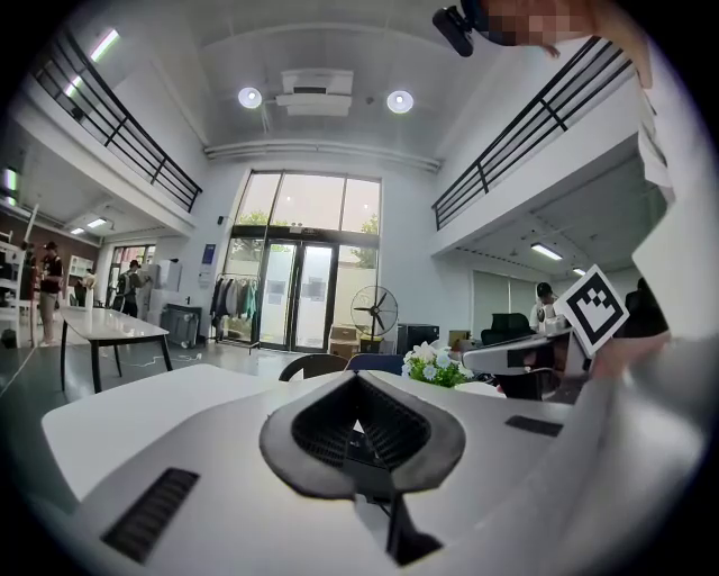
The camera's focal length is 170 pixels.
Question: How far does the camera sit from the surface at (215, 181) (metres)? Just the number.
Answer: 3.23

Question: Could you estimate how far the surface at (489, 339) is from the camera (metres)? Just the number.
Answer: 1.10

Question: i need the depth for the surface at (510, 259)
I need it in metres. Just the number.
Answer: 3.64

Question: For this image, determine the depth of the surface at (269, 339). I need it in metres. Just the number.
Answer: 3.28

